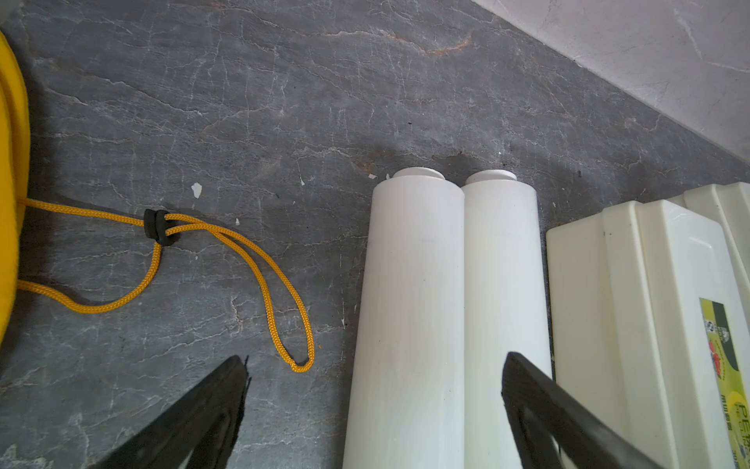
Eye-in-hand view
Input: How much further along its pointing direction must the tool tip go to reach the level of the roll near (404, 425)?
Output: 1.2 centimetres
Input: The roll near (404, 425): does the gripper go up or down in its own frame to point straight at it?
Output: down
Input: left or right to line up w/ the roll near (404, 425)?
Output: right
